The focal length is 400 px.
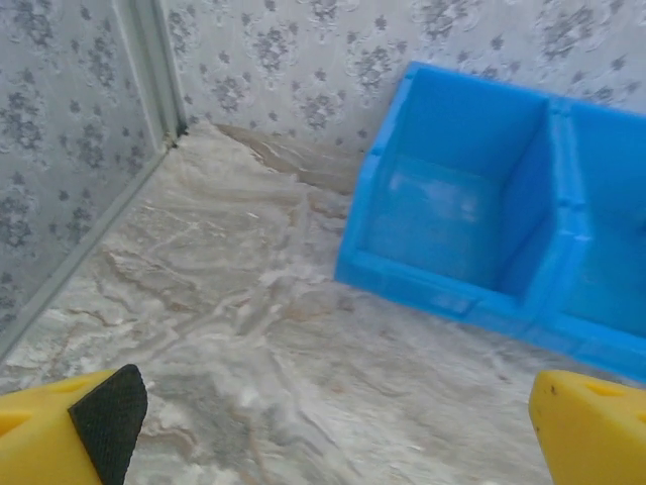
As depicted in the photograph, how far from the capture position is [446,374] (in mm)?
311

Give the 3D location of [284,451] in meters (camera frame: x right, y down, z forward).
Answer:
(-0.030, 0.141, 0.266)

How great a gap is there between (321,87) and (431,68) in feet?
0.42

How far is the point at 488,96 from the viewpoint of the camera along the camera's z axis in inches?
15.83

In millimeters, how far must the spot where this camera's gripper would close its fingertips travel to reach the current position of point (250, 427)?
212

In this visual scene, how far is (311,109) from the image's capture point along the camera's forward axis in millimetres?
484

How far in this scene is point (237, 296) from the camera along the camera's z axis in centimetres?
34.2

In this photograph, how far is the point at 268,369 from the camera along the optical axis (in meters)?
0.30

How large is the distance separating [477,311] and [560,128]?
0.19 meters

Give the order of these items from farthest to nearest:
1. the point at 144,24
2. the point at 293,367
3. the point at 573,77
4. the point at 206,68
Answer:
1. the point at 206,68
2. the point at 144,24
3. the point at 573,77
4. the point at 293,367

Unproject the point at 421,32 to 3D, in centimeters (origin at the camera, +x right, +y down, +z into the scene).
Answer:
(9.4, -21.1, 39.5)

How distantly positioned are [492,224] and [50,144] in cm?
44.1

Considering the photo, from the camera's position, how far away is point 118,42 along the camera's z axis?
0.42m

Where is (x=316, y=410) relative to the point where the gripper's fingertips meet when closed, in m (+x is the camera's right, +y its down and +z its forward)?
(-0.010, 0.086, 0.193)

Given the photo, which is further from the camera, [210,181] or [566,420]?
[210,181]

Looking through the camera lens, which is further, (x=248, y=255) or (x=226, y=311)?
(x=248, y=255)

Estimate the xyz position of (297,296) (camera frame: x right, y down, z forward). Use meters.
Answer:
(-0.027, 0.047, 0.348)

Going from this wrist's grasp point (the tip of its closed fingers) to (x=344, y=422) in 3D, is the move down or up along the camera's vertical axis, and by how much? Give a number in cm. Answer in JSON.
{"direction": "down", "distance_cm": 9.3}

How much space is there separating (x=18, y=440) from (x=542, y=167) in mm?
378

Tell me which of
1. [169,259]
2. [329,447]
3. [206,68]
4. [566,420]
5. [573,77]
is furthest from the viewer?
[206,68]

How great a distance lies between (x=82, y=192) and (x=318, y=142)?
27.2 cm

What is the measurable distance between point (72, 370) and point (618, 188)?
54.2cm

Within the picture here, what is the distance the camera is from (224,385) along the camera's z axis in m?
0.29

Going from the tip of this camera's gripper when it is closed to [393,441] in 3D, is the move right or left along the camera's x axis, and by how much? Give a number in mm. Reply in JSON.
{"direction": "right", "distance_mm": 44}

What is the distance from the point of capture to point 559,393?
82 mm

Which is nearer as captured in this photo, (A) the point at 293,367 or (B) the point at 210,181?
(A) the point at 293,367

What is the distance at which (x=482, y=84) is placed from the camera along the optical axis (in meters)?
0.40
